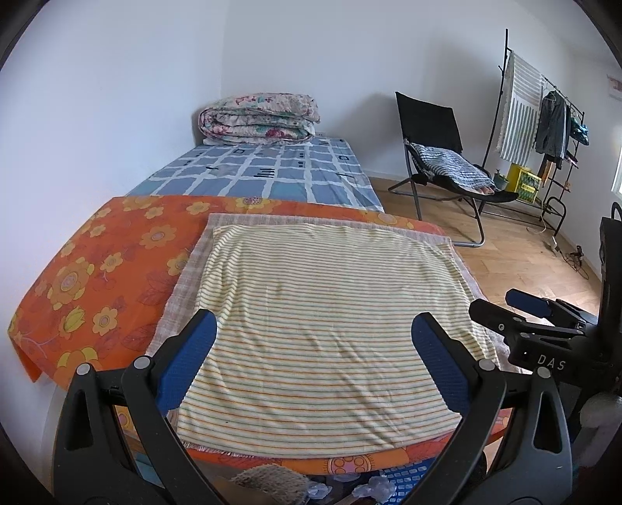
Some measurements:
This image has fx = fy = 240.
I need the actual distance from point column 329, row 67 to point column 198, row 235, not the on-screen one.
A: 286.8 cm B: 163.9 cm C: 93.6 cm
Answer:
B
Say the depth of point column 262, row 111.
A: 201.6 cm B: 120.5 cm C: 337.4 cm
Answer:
B
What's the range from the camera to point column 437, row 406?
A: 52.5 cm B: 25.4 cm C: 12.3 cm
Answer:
B
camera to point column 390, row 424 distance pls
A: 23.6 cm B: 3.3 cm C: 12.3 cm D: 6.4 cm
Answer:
A
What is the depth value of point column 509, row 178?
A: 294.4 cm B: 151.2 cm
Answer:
B
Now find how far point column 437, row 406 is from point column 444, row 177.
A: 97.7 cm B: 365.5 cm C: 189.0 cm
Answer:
A
